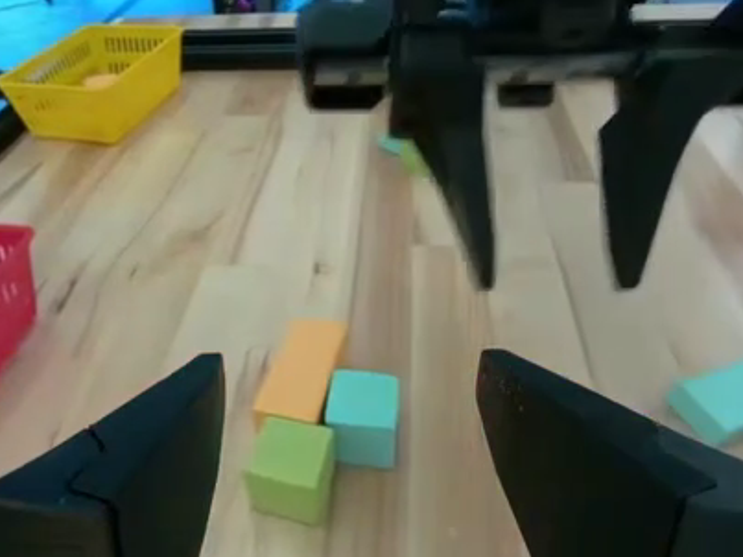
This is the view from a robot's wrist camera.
If you packed items into a bag while scanning the picture left to right, would the light blue bar block at (729, 401) go in after the orange block at (292, 397)?
yes
If the aim is to nudge the light blue bar block at (729, 401) so it ends up further from the orange block at (292, 397), should the gripper contact the light blue bar block at (729, 401) on its right or left side from the camera's perspective?
left
